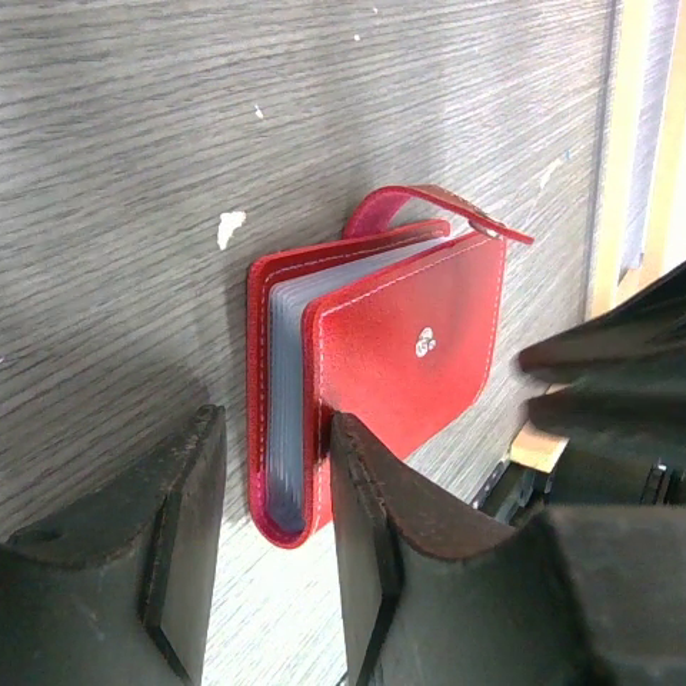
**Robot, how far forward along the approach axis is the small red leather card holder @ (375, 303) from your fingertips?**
About 2.3 cm, forward only.

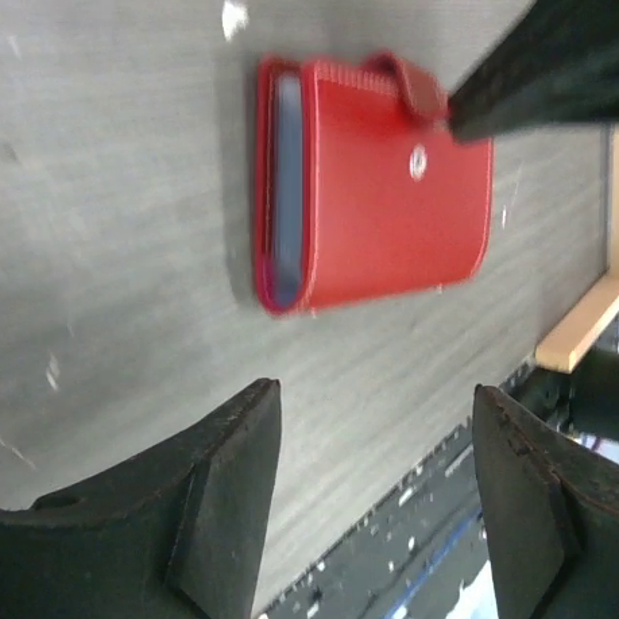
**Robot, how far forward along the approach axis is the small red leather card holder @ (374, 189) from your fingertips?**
About 6.8 cm, forward only.

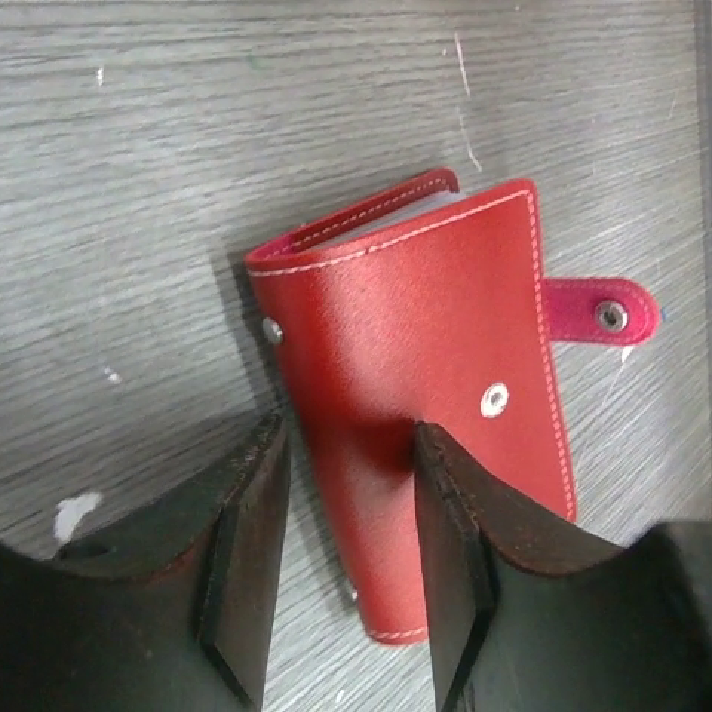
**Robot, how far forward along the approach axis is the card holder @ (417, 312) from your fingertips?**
About 1.8 cm, forward only.

